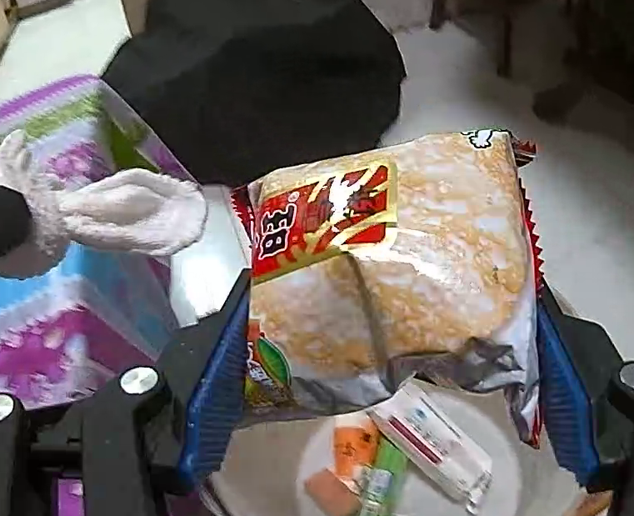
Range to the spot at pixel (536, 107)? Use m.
1.200 m
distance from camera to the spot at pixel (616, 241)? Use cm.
90.1 cm
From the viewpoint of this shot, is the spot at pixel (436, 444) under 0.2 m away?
no
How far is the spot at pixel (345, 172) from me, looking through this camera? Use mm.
110 mm
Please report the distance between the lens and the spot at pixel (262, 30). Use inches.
44.0 in
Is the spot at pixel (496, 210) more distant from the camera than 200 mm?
no
